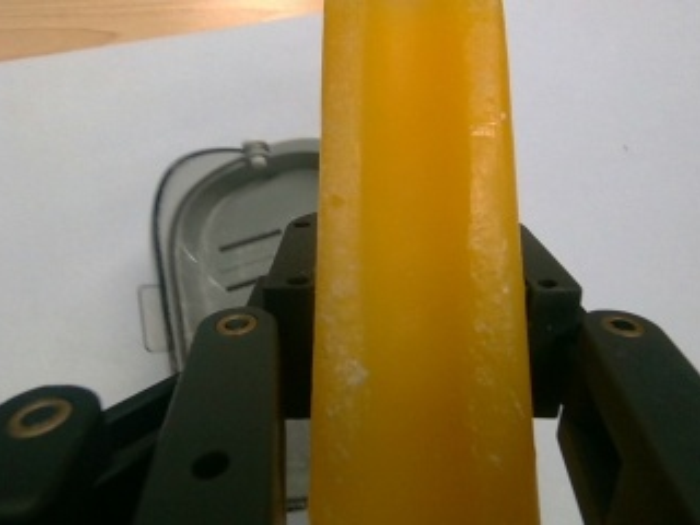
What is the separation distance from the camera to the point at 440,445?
68 mm

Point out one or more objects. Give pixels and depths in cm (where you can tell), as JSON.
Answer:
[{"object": "clear plastic container", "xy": [208, 235]}, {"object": "orange-yellow lid", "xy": [416, 263], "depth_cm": 7.4}]

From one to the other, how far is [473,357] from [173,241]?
5.25 inches

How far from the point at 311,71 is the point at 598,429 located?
0.226m

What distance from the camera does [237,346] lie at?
0.072 m

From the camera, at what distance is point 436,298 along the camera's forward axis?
0.073 m

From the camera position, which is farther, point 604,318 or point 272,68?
point 272,68

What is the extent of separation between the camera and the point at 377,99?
0.080 m

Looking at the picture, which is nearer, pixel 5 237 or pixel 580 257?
pixel 5 237

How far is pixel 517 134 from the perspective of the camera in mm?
253

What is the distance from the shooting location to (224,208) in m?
0.188

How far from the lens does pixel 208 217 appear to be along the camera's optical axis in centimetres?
18.6

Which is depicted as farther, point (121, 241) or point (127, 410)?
point (121, 241)

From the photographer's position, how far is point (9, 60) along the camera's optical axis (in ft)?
0.801

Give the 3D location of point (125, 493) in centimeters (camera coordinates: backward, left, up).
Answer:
(-6.4, 3.0, -3.1)

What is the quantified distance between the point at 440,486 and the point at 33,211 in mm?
211

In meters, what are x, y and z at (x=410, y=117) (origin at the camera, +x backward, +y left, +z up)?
(-0.079, -0.010, 0.024)

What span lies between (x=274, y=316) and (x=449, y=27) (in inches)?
2.34
